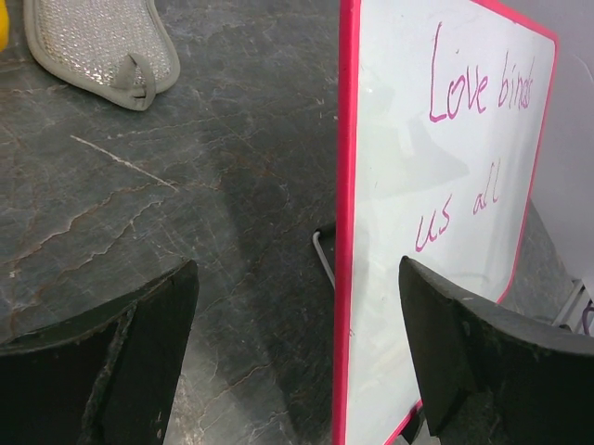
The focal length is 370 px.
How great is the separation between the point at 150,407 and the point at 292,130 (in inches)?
10.91

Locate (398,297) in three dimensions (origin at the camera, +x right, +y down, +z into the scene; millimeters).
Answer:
(53, 41, 202)

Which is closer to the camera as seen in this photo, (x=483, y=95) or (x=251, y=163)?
(x=483, y=95)

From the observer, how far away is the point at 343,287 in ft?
0.52

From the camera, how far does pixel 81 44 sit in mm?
223

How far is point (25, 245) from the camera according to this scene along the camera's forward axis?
18.1cm

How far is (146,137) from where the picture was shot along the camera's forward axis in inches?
9.59

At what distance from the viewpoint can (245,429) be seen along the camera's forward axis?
8.50 inches

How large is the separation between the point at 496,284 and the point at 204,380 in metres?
0.31

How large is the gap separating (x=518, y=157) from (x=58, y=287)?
1.218 ft

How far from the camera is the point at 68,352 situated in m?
0.07

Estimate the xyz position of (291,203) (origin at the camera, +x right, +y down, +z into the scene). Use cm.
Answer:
(-0.9, -1.7, 30.6)

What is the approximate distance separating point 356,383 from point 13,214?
19.6 centimetres

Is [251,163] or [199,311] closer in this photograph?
[199,311]

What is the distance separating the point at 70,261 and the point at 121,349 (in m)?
0.13

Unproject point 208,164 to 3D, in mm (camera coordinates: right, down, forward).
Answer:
(-69, -43, 267)

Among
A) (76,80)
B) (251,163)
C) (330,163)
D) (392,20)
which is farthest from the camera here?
(330,163)

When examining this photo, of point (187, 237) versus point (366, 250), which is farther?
point (187, 237)

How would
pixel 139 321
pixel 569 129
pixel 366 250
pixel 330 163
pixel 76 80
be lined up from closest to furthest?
1. pixel 139 321
2. pixel 366 250
3. pixel 76 80
4. pixel 330 163
5. pixel 569 129

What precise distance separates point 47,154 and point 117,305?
0.510ft

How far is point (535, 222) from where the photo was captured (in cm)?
67.7

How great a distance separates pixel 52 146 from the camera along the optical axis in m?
0.21

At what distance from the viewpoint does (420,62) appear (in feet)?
0.54
